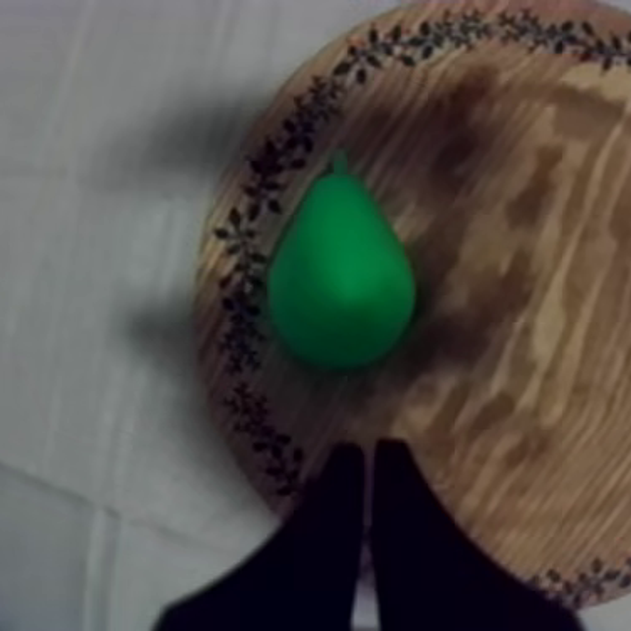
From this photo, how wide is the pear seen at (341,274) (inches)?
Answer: 2.4 in
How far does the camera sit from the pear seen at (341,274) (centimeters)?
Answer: 25.4 cm
